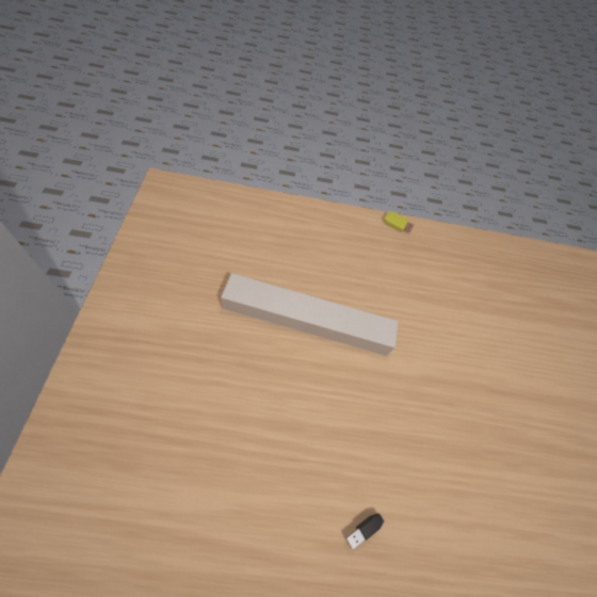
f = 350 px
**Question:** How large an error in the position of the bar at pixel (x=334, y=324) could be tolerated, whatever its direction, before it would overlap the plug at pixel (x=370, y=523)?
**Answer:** 14cm

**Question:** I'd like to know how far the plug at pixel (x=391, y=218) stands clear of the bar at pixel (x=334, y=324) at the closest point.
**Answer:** 14cm

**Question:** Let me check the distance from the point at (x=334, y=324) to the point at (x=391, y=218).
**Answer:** 19cm

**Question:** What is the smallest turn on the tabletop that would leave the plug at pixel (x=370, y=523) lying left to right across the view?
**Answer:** 32°

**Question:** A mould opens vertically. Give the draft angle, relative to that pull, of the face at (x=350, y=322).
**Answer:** 90°

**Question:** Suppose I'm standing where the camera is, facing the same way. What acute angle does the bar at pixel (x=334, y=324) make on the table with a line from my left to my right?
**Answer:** 14°

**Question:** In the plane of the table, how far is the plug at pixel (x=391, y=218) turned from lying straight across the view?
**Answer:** 30°

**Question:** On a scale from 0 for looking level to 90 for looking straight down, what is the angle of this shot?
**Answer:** 59°

